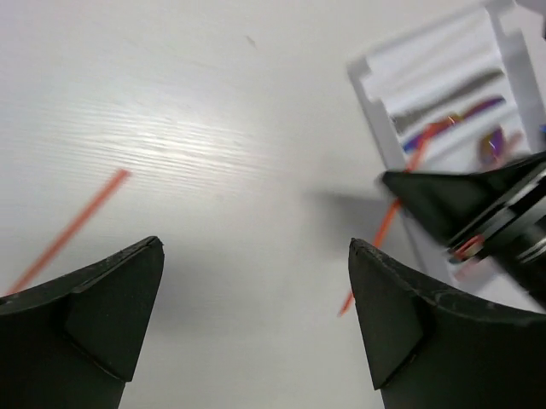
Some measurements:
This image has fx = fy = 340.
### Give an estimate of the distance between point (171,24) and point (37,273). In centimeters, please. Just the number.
27.6

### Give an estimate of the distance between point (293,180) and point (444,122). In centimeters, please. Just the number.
23.8

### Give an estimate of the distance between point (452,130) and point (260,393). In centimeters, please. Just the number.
42.4

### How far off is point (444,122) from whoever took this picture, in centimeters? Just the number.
45.6

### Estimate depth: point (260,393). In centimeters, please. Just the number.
39.2

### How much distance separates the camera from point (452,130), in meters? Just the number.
0.459

